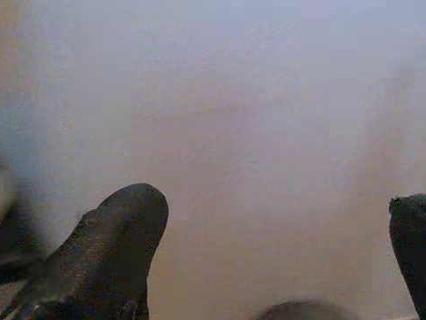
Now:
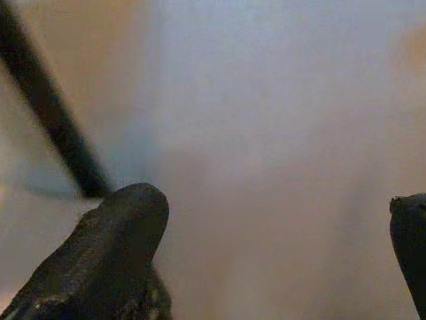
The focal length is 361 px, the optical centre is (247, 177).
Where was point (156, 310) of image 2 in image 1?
hidden
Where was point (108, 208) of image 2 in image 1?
on the gripper
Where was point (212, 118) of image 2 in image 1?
[98, 94]
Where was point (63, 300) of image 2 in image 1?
on the gripper
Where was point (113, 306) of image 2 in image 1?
on the gripper
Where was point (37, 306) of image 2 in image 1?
on the gripper
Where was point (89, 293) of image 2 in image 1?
on the gripper
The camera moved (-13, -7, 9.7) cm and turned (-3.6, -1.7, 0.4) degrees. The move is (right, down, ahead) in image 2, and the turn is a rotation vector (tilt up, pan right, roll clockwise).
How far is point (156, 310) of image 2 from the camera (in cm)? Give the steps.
Match in image 1: hidden, so can't triangulate
Depth ≈ 46.2 cm
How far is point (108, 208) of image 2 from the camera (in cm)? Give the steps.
Match in image 1: it moves with the camera, so can't triangulate
Depth ≈ 8.1 cm
